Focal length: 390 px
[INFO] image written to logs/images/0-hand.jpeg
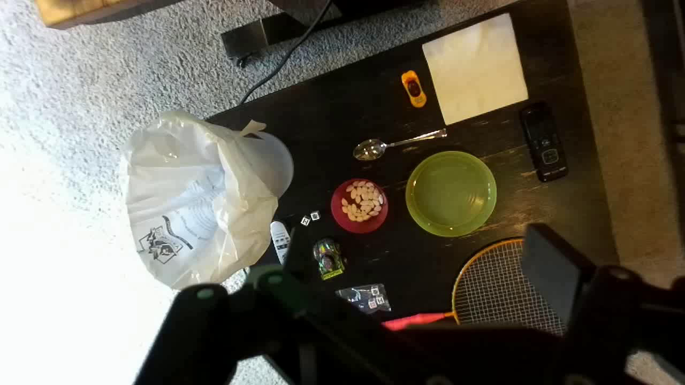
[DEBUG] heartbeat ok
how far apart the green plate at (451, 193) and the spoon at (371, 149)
19.5 cm
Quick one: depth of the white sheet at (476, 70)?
76.6 cm
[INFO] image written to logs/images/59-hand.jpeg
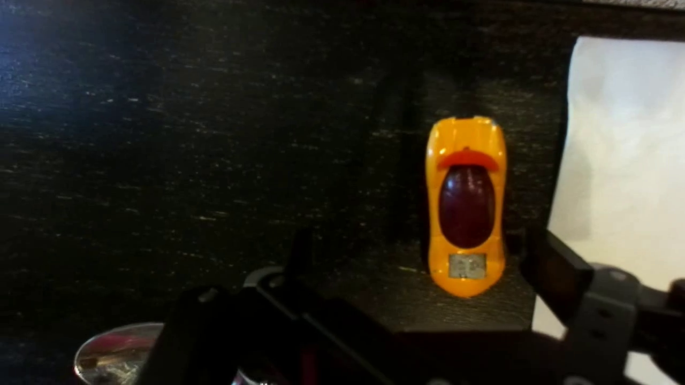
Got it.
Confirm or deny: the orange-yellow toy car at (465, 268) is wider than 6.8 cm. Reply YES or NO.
NO
